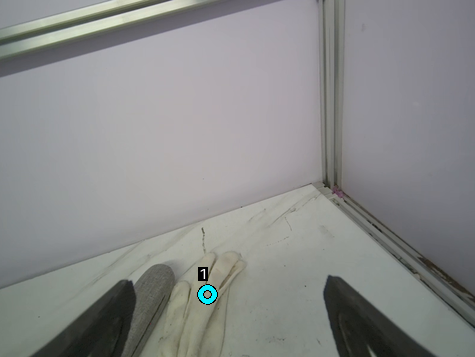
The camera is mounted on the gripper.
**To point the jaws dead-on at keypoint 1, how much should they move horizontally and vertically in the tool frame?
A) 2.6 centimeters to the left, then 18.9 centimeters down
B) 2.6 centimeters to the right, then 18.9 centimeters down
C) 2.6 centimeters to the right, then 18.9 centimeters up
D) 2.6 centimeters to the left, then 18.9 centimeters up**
A)

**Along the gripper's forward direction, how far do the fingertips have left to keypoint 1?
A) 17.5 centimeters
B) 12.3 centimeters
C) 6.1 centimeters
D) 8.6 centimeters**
B)

